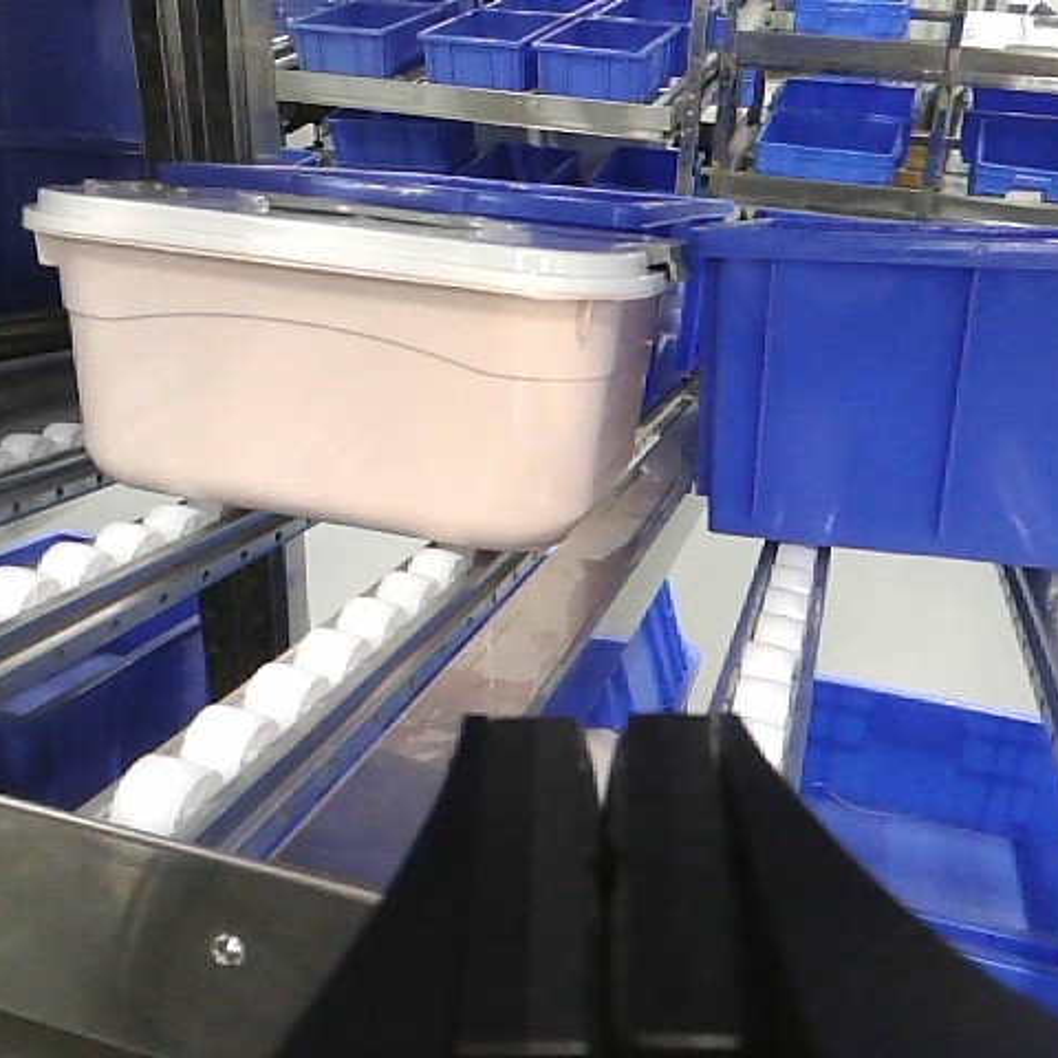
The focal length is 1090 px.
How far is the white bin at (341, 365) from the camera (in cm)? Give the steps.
Actual size ≈ 28.5 cm
Opposite edges: (74, 330), (638, 404)
Apparent size = √((638 - 74)² + (404 - 330)²) = 569 px
Depth = focal length × actual size / apparent size = 1090 × 28.5 / 569 = 54.6 cm
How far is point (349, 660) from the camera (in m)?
0.430
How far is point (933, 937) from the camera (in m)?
0.078
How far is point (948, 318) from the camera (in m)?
0.547
